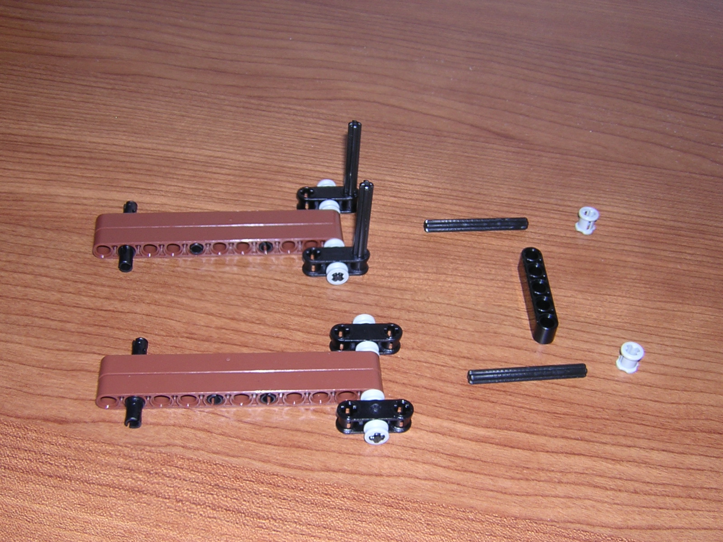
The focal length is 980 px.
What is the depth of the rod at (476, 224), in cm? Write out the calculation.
Edges: (423, 225), (528, 223)
Actual size ≈ 3.9 cm
Size in the image = sqrt((528 - 423)^2 + (225 - 223)^2) = 105 px
Depth = focal length * actual size / size in the image = 980 * 3.9 / 105 = 36.4 cm
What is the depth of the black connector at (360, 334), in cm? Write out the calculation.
Edges: (329, 337), (401, 337)
Actual size ≈ 2.3 cm
Size in the image = 401 - 329 = 72 px
Depth = focal length * actual size / size in the image = 980 * 2.3 / 72 = 31.3 cm
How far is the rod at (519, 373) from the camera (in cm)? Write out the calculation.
Edges: (467, 377), (587, 370)
Actual size ≈ 3.9 cm
Size in the image = sqrt((587 - 467)^2 + (377 - 370)^2) = 120 px
Depth = focal length * actual size / size in the image = 980 * 3.9 / 120 = 31.9 cm
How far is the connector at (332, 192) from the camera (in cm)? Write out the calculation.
Edges: (352, 120), (346, 213)
Actual size ≈ 3.4 cm
Size in the image = sqrt((352 - 346)^2 + (213 - 120)^2) = 93 px
Depth = focal length * actual size / size in the image = 980 * 3.4 / 93 = 35.8 cm
